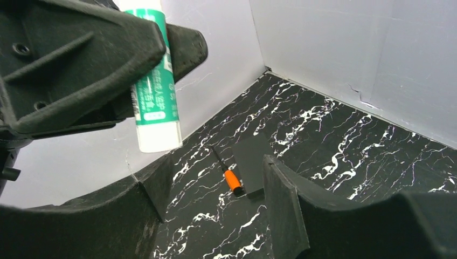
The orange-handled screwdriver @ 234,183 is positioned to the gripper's right.
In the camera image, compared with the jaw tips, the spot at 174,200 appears lower.
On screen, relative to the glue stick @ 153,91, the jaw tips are lower.
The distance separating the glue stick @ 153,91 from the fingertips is 67 mm.
